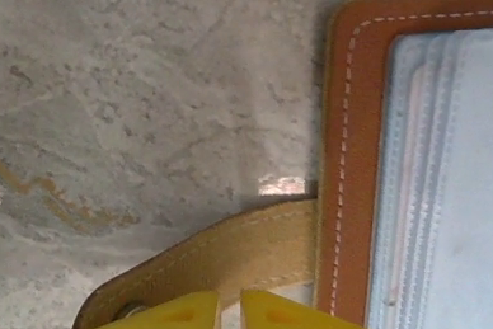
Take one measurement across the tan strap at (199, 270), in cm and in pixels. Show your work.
Physical size ≈ 5.1 cm
Edges: (82, 305), (314, 236)
Apparent size = √((314 − 82)² + (305 − 236)²) = 242 px
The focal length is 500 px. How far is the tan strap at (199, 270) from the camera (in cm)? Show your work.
Depth = focal length × physical size / apparent size = 500 × 5.1 / 242 = 10.5 cm
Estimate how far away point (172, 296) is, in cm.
10.7
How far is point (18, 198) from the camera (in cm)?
9.5
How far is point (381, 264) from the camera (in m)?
0.11
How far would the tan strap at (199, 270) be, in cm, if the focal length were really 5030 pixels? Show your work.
Depth = focal length × physical size / apparent size = 5030 × 5.1 / 242 = 106.0 cm
